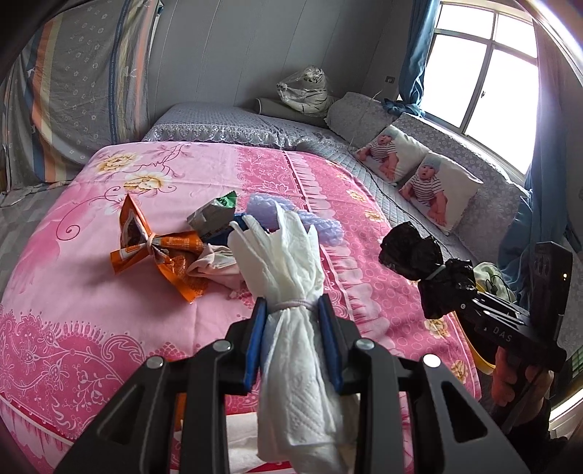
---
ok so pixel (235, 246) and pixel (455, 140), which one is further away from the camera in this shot pixel (455, 140)
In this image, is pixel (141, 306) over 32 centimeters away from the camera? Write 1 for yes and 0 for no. 0
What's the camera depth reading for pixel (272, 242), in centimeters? 13.3 centimeters
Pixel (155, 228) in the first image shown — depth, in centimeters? 27.0 centimeters
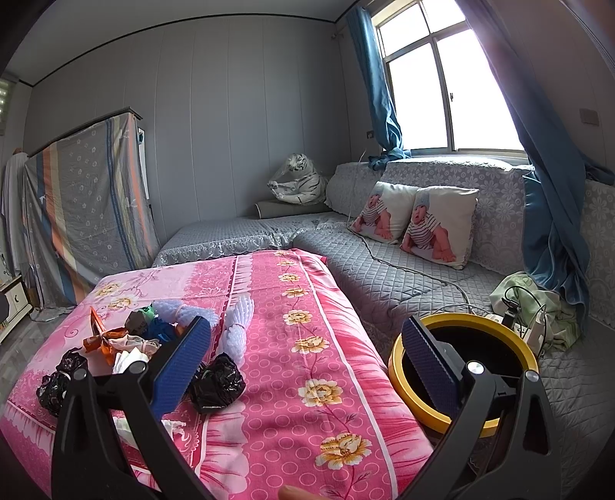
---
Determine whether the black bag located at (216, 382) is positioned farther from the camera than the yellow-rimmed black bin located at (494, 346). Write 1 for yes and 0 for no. 0
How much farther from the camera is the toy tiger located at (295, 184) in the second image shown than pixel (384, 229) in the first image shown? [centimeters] 182.8 centimeters
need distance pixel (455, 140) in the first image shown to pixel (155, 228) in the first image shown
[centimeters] 159.0 centimeters
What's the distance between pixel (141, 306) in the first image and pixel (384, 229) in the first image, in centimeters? 42.5 centimeters
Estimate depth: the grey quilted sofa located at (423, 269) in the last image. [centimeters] 87.9 centimeters
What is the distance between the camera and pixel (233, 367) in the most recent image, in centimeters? 25.4 centimeters
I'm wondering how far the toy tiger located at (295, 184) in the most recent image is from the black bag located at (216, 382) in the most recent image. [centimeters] 217.1 centimeters
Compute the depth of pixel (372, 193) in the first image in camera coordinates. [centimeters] 92.9 centimeters
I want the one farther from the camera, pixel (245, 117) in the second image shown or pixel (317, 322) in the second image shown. pixel (245, 117) in the second image shown
